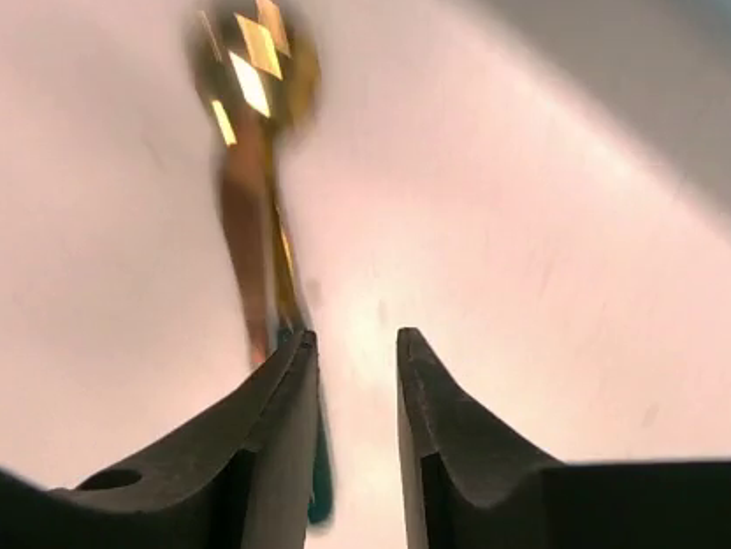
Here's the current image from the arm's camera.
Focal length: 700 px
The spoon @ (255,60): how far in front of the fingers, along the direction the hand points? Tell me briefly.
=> Looks like 0.107 metres.
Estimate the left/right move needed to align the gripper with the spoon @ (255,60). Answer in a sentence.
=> My estimate is 0.034 metres left.
